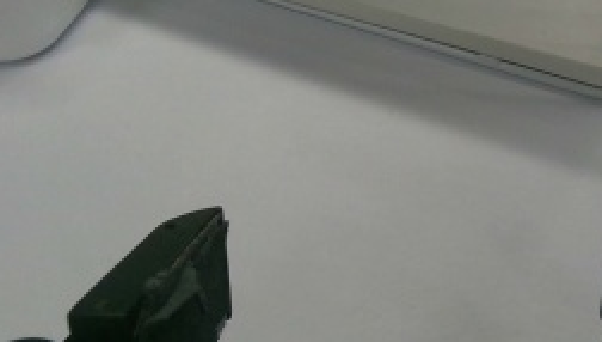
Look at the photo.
From where the picture was taken, the surface at (41, 202) is about 22.9 centimeters away.
Seen from the camera, of the surface at (543, 154) and the surface at (134, 65) the further one is the surface at (134, 65).
From the camera's viewpoint, the closer of the surface at (94, 249) and the surface at (242, 20) is the surface at (94, 249).
